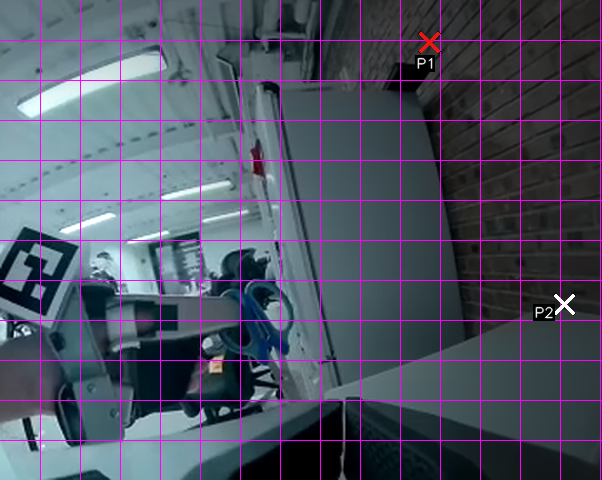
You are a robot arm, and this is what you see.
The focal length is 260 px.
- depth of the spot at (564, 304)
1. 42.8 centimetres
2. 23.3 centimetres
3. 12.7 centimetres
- 1
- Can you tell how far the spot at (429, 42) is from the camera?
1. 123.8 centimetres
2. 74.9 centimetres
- 2
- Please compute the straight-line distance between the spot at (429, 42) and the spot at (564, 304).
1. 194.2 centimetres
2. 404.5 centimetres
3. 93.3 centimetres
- 3
